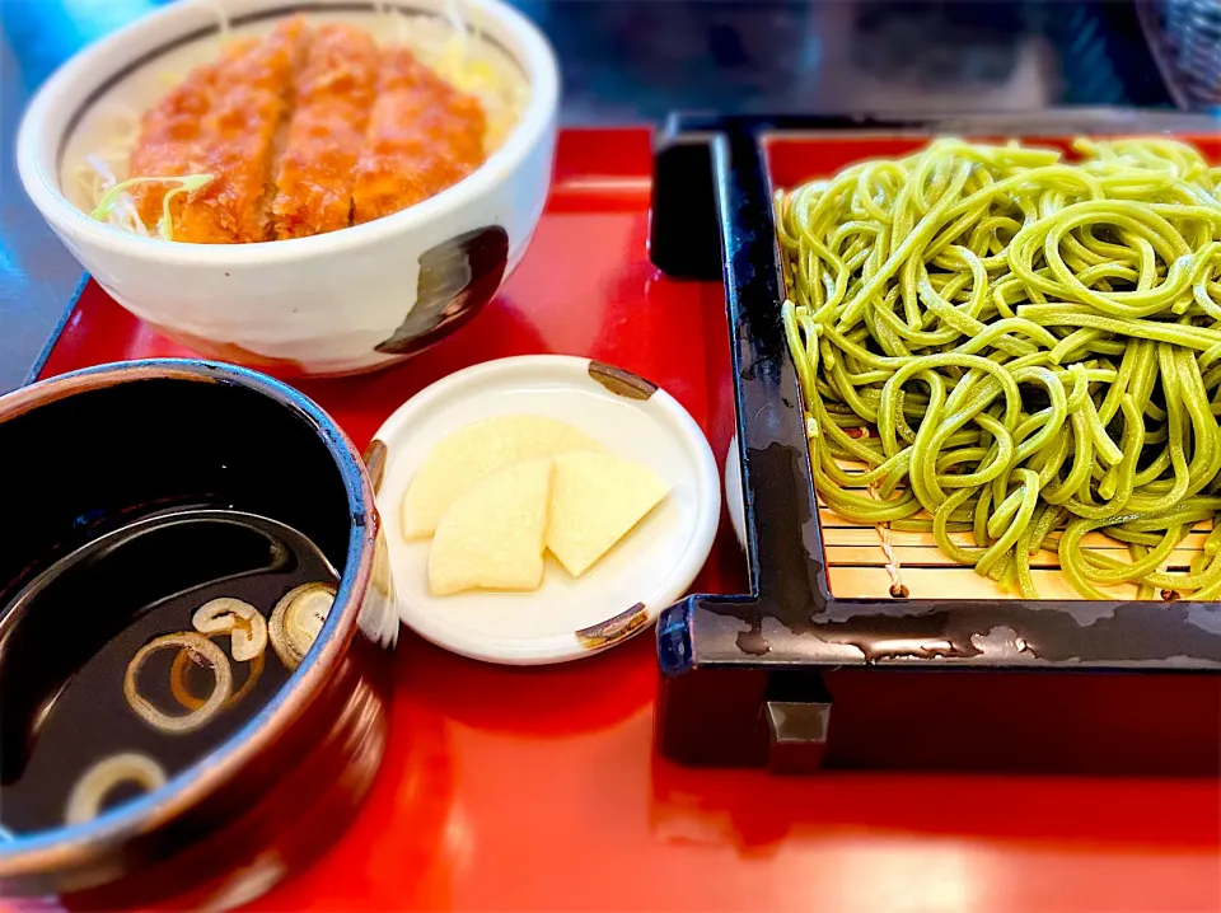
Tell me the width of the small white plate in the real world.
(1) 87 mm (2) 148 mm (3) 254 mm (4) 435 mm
1
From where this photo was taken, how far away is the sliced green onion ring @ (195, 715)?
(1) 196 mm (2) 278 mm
2
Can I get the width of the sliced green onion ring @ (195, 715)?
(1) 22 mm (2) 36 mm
1
